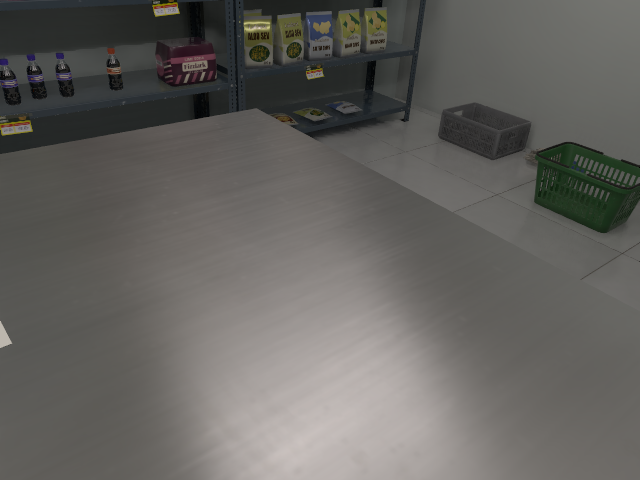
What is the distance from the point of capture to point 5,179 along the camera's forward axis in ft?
1.330

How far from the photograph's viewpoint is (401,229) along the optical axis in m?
0.372

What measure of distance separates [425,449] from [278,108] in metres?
3.026

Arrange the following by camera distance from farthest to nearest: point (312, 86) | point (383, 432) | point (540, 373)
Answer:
point (312, 86) → point (540, 373) → point (383, 432)

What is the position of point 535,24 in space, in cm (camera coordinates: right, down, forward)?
(114.0, -114.0, 280.8)

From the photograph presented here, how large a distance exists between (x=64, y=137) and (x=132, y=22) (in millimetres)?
624

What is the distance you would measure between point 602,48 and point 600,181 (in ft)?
2.814

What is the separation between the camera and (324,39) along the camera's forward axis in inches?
106.72

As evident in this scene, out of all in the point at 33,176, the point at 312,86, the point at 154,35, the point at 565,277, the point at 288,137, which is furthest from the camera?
the point at 312,86

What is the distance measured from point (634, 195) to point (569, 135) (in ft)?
2.459

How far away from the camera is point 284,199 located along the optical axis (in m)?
0.402

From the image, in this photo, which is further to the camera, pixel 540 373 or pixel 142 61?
pixel 142 61

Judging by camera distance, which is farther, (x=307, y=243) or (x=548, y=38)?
(x=548, y=38)

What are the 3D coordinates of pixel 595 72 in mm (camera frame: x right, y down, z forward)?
(1369, -833, 2638)

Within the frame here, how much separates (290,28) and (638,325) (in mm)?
2529

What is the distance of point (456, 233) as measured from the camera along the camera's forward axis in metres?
0.372

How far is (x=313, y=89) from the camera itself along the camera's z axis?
10.776 ft

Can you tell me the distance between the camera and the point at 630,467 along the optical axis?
21.7cm

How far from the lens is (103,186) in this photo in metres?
0.404

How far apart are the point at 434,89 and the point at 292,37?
4.089 feet

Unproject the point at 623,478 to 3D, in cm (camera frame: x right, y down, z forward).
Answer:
(12.2, 9.6, 21.3)

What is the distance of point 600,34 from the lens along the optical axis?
101.14 inches

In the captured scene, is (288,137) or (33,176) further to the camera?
(288,137)
